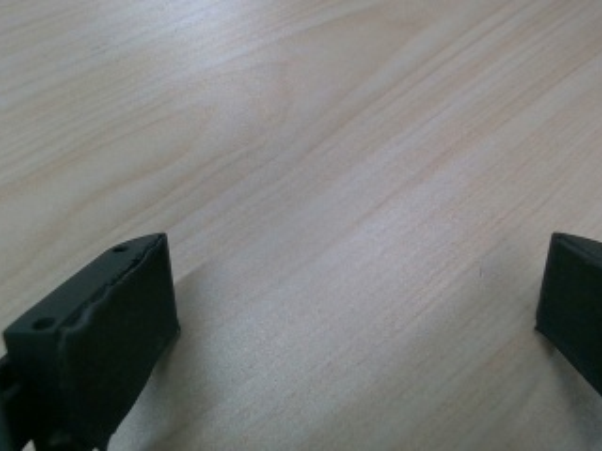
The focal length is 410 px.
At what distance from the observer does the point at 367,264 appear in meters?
0.106

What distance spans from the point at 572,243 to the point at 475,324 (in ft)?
0.105

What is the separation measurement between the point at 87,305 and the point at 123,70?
10.5cm

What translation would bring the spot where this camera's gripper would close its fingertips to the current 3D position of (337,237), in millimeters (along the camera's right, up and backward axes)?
(-4, 3, 3)

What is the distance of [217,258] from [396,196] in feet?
0.171

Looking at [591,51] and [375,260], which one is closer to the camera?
[375,260]

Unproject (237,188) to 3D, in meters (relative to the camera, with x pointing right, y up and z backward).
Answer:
(-0.018, 0.010, -0.117)

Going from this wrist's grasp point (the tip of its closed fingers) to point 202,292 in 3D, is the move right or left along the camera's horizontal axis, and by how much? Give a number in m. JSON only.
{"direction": "left", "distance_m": 0.039}

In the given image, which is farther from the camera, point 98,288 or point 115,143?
point 115,143

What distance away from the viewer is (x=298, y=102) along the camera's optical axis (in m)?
0.132

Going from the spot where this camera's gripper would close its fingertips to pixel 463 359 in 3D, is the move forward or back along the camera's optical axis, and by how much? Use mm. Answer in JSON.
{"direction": "back", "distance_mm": 18}

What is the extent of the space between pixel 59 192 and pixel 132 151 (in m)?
0.023

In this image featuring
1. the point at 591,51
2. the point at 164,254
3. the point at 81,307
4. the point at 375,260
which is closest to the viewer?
the point at 81,307

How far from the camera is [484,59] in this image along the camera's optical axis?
0.459 feet

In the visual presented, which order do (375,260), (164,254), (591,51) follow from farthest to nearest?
(591,51) > (375,260) > (164,254)

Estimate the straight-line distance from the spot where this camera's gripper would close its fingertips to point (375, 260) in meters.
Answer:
0.008

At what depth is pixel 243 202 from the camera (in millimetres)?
115

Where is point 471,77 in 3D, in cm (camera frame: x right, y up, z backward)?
(5.8, 5.0, -13.6)

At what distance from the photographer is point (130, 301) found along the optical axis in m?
0.071

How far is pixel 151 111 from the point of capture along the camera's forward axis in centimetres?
13.1

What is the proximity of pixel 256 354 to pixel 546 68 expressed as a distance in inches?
5.28

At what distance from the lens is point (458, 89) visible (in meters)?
0.133

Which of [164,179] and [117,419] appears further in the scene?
[164,179]

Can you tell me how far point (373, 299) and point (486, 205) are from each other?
0.143 ft

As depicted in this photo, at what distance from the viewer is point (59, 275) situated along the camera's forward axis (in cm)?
10.6

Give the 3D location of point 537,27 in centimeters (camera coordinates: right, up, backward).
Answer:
(8.8, 7.4, -14.7)

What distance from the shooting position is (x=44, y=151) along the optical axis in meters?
0.125
